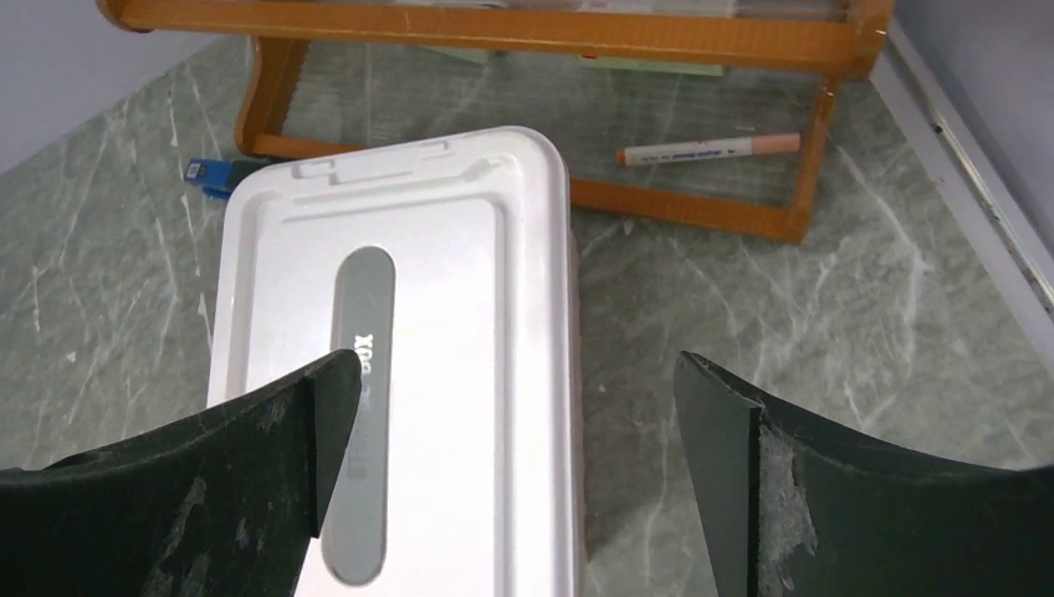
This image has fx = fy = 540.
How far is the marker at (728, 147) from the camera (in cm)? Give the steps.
Real size ≈ 12.3 cm
Endpoints: (616, 157), (800, 142)
Apparent size = √((800 - 616)² + (157 - 142)²) = 185 px
Distance from the camera = focal length × real size / apparent size = 540 × 12.3 / 185 = 35.9 cm
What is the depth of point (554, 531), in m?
0.237
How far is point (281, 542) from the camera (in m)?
0.106
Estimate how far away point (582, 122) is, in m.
0.435
